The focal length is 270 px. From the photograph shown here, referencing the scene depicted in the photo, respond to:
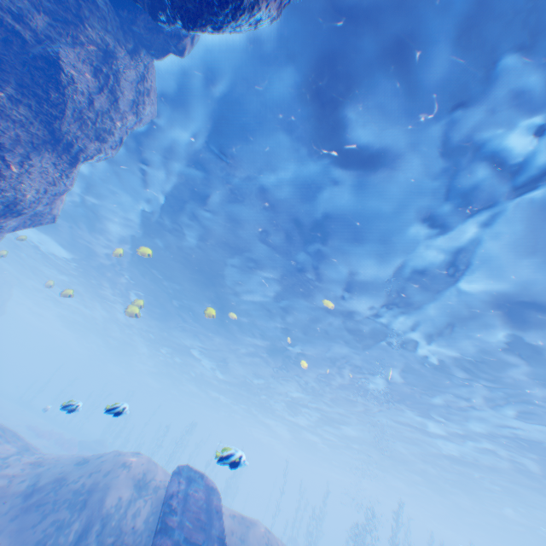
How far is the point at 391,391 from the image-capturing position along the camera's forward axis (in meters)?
19.4

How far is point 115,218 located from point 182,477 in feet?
46.6

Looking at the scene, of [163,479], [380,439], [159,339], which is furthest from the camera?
[159,339]

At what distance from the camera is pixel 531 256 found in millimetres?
8625

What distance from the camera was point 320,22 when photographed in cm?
648

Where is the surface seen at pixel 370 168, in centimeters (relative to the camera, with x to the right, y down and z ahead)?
(305, -327, 853)

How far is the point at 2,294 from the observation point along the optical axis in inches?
1400

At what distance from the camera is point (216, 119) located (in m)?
9.28

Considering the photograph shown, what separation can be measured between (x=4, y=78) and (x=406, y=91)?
9441 mm

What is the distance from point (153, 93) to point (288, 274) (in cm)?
912

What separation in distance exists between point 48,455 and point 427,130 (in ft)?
57.2

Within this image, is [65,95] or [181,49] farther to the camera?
[181,49]

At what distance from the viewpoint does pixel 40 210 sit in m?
8.53

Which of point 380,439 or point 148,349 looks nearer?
point 380,439

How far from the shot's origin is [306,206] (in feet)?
34.5

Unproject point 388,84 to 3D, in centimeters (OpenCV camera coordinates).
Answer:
(289, -473, 684)

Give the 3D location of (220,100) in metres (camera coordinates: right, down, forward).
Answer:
(-1.68, -5.54, 8.75)

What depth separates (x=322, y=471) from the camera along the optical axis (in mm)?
63531

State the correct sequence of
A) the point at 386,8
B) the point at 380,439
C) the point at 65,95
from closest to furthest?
1. the point at 386,8
2. the point at 65,95
3. the point at 380,439

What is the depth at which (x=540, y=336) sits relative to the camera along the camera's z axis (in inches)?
426

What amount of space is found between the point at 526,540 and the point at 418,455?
2765 centimetres

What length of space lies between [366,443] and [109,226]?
3435cm

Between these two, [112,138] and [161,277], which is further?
[161,277]
